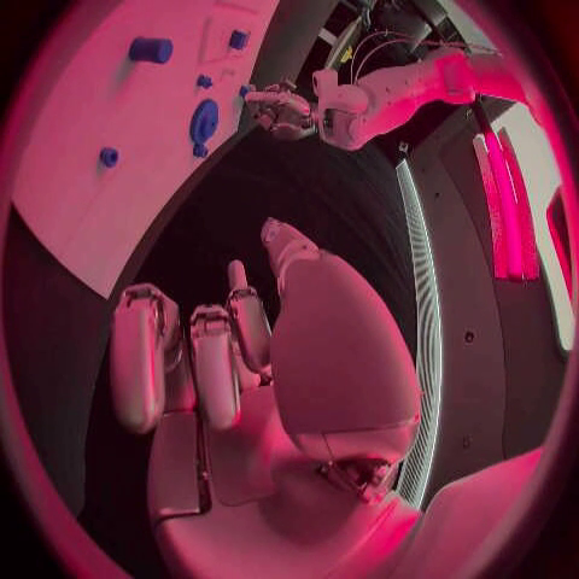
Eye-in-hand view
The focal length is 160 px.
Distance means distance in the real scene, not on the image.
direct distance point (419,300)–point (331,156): 1.3m
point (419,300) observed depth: 1.2m
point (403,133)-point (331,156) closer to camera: point (331,156)
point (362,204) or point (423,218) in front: point (362,204)
